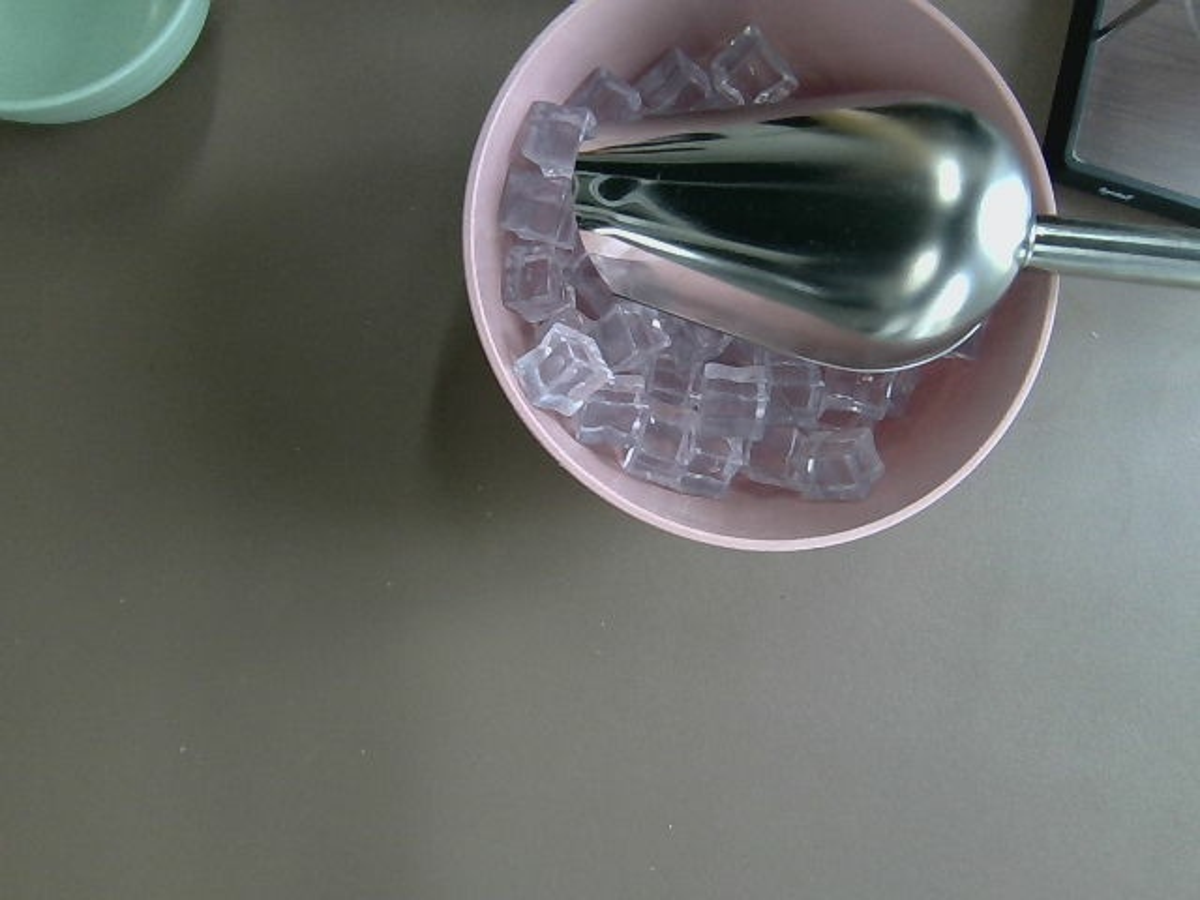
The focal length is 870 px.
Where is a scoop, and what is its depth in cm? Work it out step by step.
Location: (848, 233)
Edges: (878, 95), (896, 369)
Apparent size = √((896 - 878)² + (369 - 95)²) = 275 px
Real size ≈ 8.9 cm
Depth = focal length · real size / apparent size = 870 · 8.9 / 275 = 28.2 cm
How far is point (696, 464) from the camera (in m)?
0.32
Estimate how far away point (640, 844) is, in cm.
36.7
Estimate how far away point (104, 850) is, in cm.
34.2
